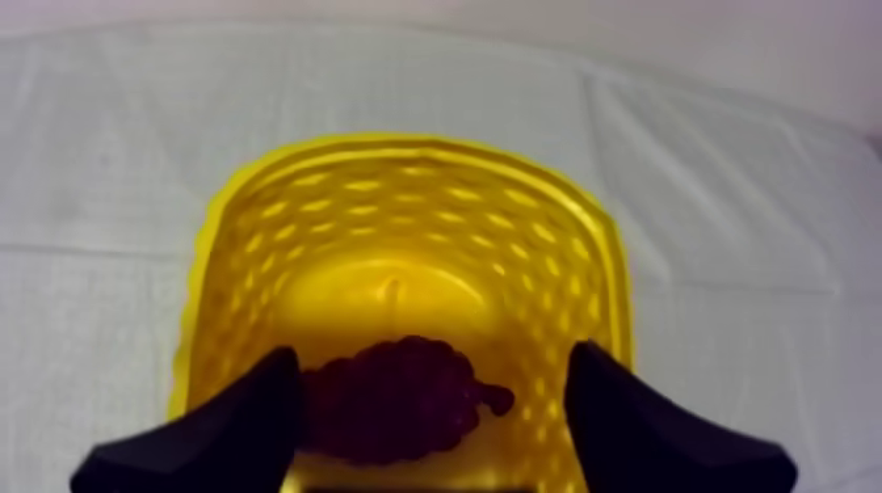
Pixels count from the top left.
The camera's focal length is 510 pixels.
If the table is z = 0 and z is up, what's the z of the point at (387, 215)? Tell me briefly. Its height is 44 mm.
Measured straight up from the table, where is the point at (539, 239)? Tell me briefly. It's 63 mm up.
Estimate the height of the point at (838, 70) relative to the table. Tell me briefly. It's 68 mm up.
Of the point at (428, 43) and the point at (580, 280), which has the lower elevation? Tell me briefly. The point at (428, 43) is lower.
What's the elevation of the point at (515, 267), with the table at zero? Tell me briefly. It's 34 mm up.
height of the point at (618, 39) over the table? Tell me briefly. Its height is 18 mm.
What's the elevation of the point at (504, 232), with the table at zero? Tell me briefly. It's 52 mm up.
